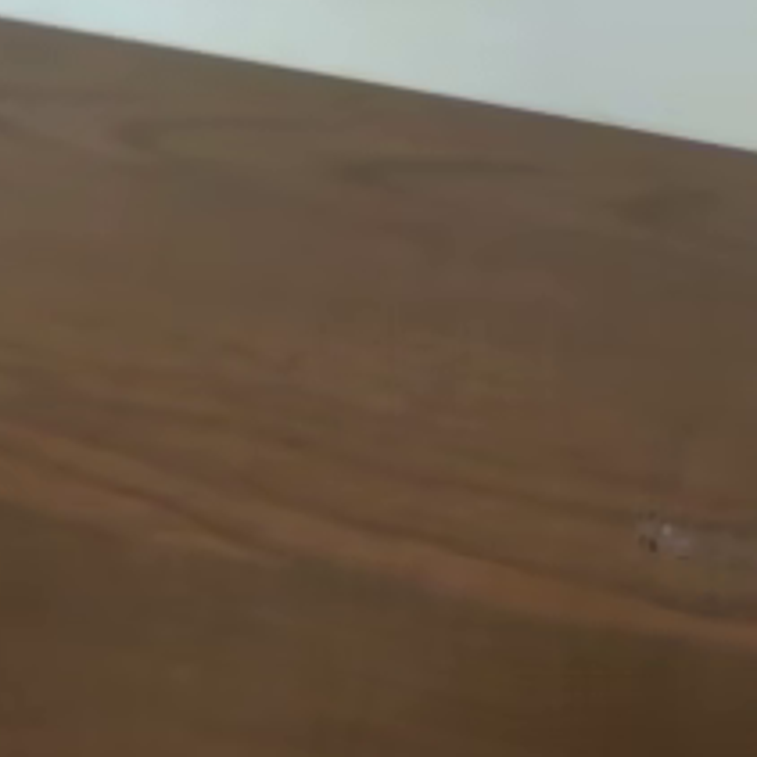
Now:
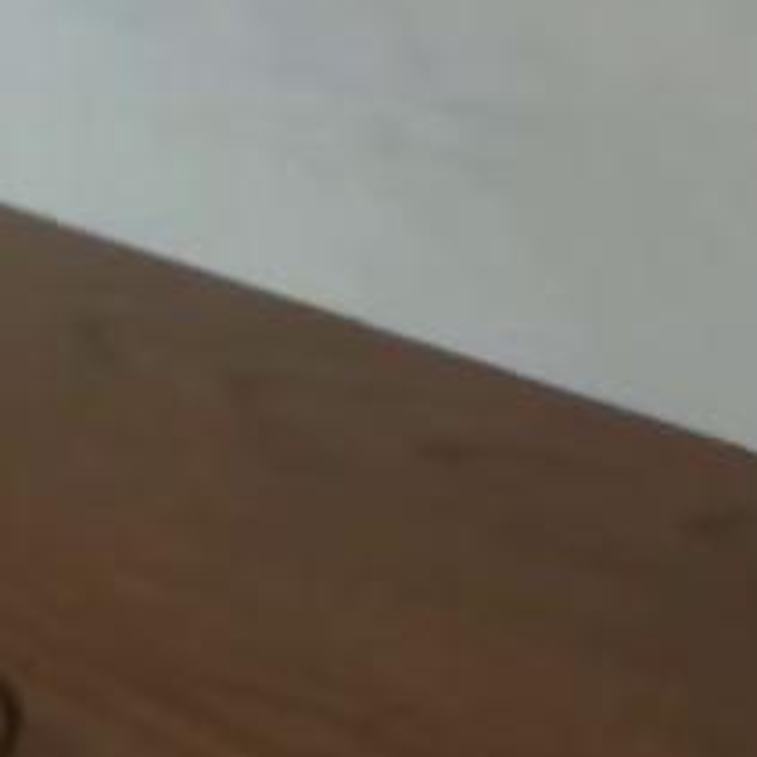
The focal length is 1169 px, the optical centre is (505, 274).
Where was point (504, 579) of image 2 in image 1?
[437, 283]
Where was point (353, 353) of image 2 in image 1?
[252, 93]
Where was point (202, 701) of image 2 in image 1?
[122, 431]
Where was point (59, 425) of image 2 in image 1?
out of view
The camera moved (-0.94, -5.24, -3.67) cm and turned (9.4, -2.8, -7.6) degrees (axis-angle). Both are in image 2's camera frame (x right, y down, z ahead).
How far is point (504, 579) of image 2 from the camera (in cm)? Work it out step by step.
Same point in image 1: (437, 283)
Lens distortion: small
With the camera's turn undone = (437, 283) rotated by (-9.4, 2.8, 7.6) degrees = (480, 471)
Parallax in y = 471 - 579 = -108 px
Pixels from centre = 471 - 274 = 197 px
Depth = (focal length × move down - pixels from centre × move ahead) / parallax = (1169 × (-5.24) - 197 × (-3.67)) / (-108) = (-6125.56 - (-722.99)) / (-108) = -5402.57 / (-108) = 50.0 cm
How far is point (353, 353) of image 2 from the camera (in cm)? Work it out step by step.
Same point in image 1: (252, 93)
Lens distortion: small
With the camera's turn undone = (252, 93) rotated by (-9.4, 2.8, 7.6) degrees = (327, 259)
Parallax in y = 259 - 353 = -94 px
Pixels from centre = 259 - 274 = -15 px
Depth = (focal length × move down - pixels from centre × move ahead) / parallax = (1169 × (-5.24) - (-15) × (-3.67)) / (-94) = (-6125.56 - 55.05) / (-94) = -6180.61 / (-94) = 65.8 cm
